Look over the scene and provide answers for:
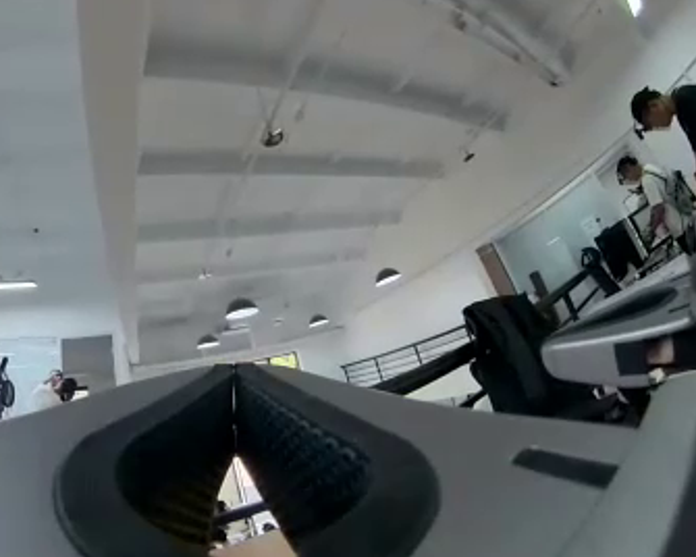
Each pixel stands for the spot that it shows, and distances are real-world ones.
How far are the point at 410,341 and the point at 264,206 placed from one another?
4.636 meters

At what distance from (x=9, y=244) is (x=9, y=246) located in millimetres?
51

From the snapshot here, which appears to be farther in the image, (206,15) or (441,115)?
(441,115)

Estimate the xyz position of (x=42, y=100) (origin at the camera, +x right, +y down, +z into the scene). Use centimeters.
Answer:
(-262.0, -154.0, 159.3)

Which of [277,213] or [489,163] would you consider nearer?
[277,213]

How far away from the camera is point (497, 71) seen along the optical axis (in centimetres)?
408.9

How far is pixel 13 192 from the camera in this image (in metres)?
2.233

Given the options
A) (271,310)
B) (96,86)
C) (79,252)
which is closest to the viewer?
(96,86)

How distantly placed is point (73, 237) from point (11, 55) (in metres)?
3.219

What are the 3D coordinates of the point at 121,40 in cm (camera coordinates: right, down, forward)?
(-64.9, -73.3, 61.0)

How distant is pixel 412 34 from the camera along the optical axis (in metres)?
2.862

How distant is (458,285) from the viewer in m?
6.976

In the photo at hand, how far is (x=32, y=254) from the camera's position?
341.8cm

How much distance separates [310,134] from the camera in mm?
3856

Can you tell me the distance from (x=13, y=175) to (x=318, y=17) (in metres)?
3.737

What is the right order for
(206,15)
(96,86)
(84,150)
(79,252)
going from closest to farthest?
(96,86) < (206,15) < (84,150) < (79,252)

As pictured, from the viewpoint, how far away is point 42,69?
136.0 cm

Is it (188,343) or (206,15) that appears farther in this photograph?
(188,343)

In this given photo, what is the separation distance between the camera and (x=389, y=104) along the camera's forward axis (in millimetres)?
3551

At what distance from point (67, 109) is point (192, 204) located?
93.46 inches

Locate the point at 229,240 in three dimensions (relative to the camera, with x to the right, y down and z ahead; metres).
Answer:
(-2.011, -0.635, 5.137)

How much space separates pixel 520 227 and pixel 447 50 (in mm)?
4683

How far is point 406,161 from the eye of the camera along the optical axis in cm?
563.0
